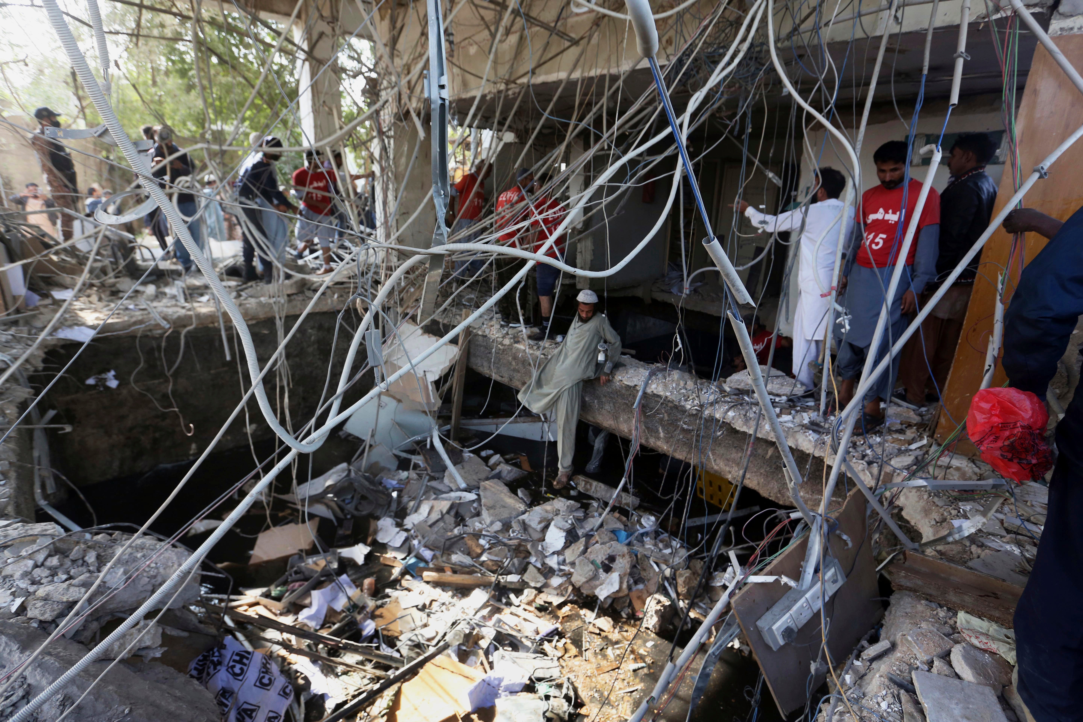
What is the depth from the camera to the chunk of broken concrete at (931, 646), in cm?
217.8
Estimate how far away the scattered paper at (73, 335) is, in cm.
489.5
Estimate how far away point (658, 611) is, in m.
4.441
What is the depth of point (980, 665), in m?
2.029
